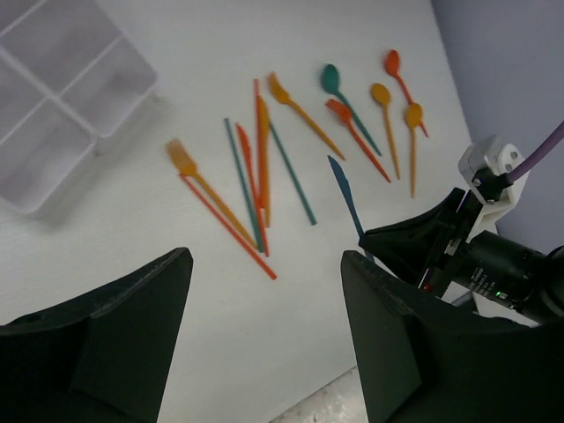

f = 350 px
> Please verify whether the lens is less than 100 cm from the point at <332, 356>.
Yep.
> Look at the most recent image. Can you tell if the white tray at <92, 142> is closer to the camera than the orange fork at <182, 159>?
Yep.
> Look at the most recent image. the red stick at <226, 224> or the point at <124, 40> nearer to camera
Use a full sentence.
In the comparison between the red stick at <226, 224> and the point at <124, 40>, the closer to the camera is the point at <124, 40>.
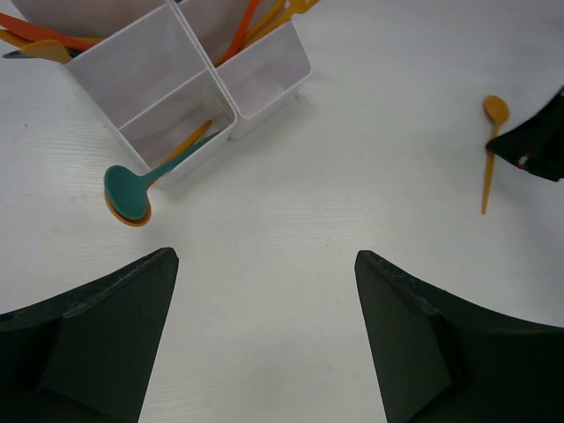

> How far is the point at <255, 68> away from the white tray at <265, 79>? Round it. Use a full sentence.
The Euclidean distance from the point at <255, 68> to the white tray at <265, 79> measures 3 cm.
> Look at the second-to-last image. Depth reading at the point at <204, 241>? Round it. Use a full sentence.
Along the camera's viewing axis, the point at <204, 241> is 43 cm out.
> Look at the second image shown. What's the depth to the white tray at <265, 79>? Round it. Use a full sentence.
The white tray at <265, 79> is at a depth of 39 cm.
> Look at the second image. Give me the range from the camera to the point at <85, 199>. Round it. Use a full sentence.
The range from the camera to the point at <85, 199> is 34 cm.
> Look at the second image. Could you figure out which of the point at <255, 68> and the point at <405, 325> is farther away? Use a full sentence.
As for the point at <255, 68> and the point at <405, 325>, the farther away is the point at <255, 68>.
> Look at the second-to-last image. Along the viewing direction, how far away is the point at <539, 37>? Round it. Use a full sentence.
The camera is separated from the point at <539, 37> by 62 cm.
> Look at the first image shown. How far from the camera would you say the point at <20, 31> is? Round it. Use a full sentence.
From the lens, the point at <20, 31> is about 28 cm away.
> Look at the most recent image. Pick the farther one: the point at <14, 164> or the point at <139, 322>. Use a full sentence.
In terms of distance to the camera, between the point at <14, 164> and the point at <139, 322> the larger belongs to the point at <14, 164>.
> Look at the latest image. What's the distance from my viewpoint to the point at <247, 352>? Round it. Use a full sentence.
The z-distance from the camera to the point at <247, 352> is 37 cm.
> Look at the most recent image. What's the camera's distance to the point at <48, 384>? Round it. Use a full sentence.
From the lens, the point at <48, 384> is about 7 cm away.
